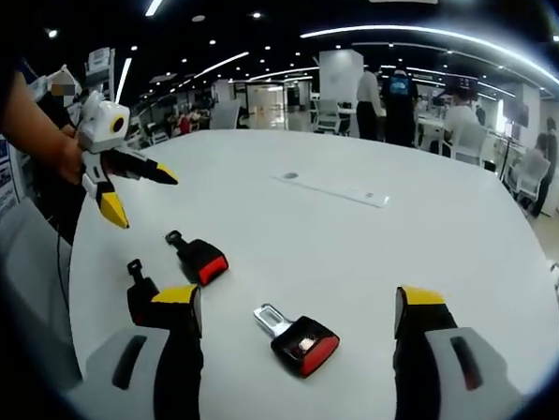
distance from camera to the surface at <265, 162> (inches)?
It's about 26.1 inches away.
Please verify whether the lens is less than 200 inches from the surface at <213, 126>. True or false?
true
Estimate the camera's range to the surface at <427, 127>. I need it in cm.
211.4 centimeters.
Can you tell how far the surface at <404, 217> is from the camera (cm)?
It's about 32.6 centimeters away.
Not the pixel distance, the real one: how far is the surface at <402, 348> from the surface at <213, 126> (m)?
Straight line: 1.979 meters.
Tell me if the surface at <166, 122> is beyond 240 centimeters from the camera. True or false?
true
